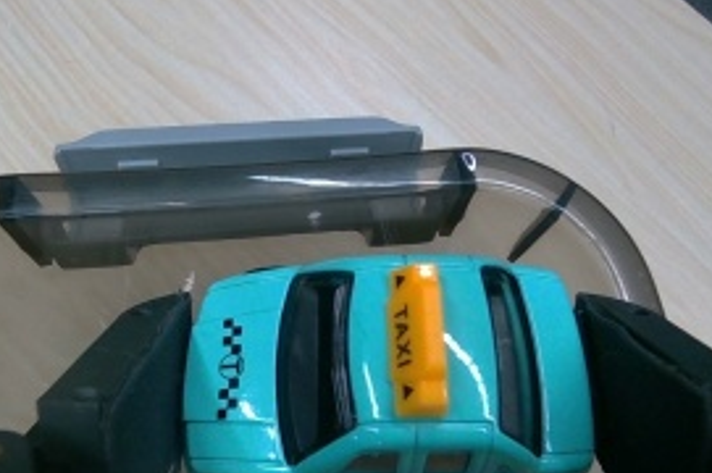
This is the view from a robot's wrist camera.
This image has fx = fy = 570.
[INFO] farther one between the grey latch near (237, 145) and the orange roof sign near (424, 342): grey latch
